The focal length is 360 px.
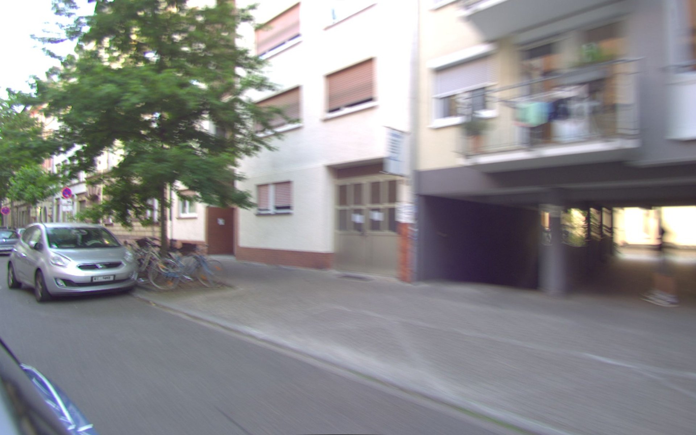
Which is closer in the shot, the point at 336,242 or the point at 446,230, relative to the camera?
the point at 446,230

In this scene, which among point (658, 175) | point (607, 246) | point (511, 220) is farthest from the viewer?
point (607, 246)

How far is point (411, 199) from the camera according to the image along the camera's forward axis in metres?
8.83

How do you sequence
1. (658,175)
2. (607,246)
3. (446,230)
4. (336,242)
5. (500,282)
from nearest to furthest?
(658,175) → (446,230) → (336,242) → (500,282) → (607,246)

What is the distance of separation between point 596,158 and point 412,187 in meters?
3.74

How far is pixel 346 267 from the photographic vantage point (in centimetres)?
1083

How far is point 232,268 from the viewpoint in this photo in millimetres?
11800

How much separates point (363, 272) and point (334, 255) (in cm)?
121

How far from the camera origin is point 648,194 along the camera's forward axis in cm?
935

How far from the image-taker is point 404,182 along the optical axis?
29.6 feet

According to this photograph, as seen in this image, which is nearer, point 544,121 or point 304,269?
point 544,121

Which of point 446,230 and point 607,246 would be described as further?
point 607,246

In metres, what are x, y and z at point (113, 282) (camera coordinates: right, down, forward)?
(-4.76, 1.34, 7.52)

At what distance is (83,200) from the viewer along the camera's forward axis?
29.2 meters

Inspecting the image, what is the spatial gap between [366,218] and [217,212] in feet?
28.0

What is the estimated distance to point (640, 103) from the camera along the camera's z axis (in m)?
5.37

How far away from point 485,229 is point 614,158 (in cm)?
582

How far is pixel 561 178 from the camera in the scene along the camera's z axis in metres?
6.74

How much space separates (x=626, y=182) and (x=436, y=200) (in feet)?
12.7

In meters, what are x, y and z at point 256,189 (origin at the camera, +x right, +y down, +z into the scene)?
(-3.16, -0.95, 13.28)

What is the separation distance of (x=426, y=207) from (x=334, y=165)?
11.1 ft

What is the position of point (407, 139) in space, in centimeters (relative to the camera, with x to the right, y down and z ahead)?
(162, -186, 898)

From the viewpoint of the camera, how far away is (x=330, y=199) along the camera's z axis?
11040mm
